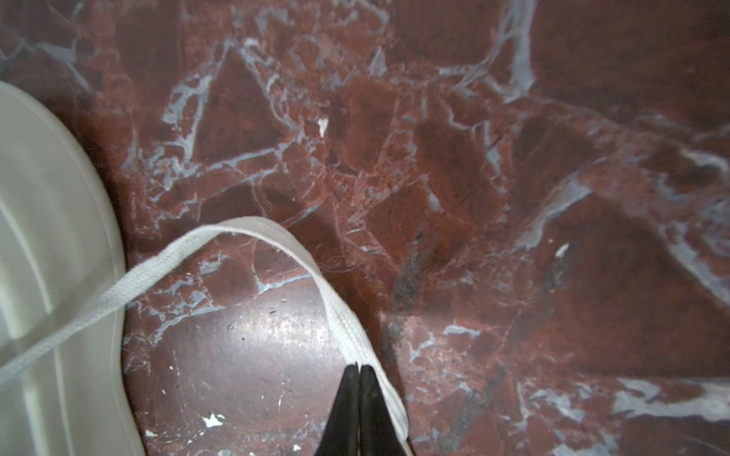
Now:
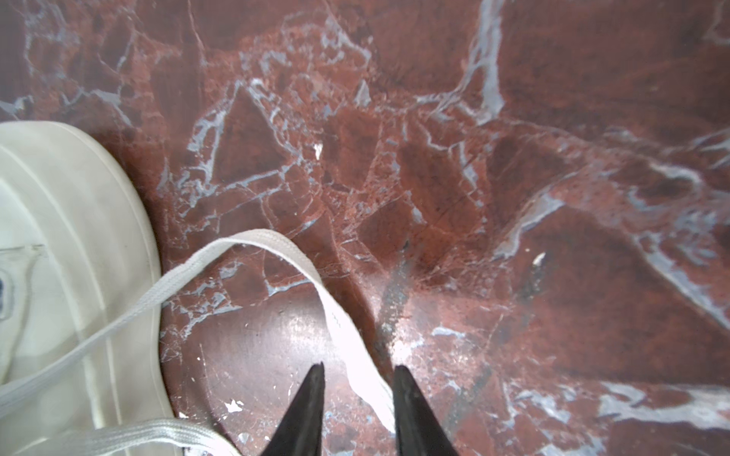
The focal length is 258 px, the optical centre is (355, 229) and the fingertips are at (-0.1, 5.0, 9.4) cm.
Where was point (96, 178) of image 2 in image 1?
[43, 151]
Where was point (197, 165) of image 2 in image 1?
[174, 140]
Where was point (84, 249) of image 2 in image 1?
[26, 238]
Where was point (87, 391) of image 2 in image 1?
[28, 414]
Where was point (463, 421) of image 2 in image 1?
[473, 425]
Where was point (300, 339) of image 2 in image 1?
[295, 342]
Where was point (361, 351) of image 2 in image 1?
[369, 353]
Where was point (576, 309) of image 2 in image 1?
[597, 303]
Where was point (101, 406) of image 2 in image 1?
[46, 431]
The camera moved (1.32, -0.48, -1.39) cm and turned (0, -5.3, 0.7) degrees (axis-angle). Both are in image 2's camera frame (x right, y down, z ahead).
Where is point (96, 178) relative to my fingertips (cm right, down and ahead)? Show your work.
Same point in image 1: (43, 151)
Lens distortion: small
Corrected for the turn = (43, 151) rotated by (0, 5.3, -0.7) degrees = (95, 162)
Parallax in y = 162 - 178 = -16 px
Pixels from centre = 162 - 229 = -67 px
Depth = (focal length · move down - pixels from centre · move ahead) / parallax = (258 · (-0.48) - (-67) · (-1.39)) / (-16) = (-123.84 - 93.13) / (-16) = -216.97 / (-16) = 13.6 cm
Right of the camera = (x - centre x) · depth / focal length = (96 - 355) · 13.6 / 258 = -13.7 cm
Down from the camera = (y - centre y) · depth / focal length = (178 - 229) · 13.6 / 258 = -2.7 cm
From the fingertips = (right, down, depth) - fingertips = (-13.7, -2.7, 13.6) - (-0.1, 5.0, 9.4) = (-13.6, -7.7, 4.2) cm
Between the fingers? no
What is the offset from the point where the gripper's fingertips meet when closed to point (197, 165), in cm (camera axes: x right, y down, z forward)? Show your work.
Same point in image 1: (174, 140)
Lens distortion: small
Corrected for the turn = (174, 140) rotated by (0, 5.3, -0.7) degrees = (207, 147)
Parallax in y = 147 - 165 = -18 px
Pixels from centre = 147 - 229 = -82 px
Depth = (focal length · move down - pixels from centre · move ahead) / parallax = (258 · (-0.48) - (-82) · (-1.39)) / (-18) = (-123.84 - 113.98) / (-18) = -237.82 / (-18) = 13.2 cm
Right of the camera ≈ -8.1 cm
Down from the camera ≈ -3.1 cm
From the fingertips = (right, down, depth) - fingertips = (-8.1, -3.1, 13.2) - (-0.1, 5.0, 9.4) = (-8.0, -8.1, 3.8) cm
Between the fingers? no
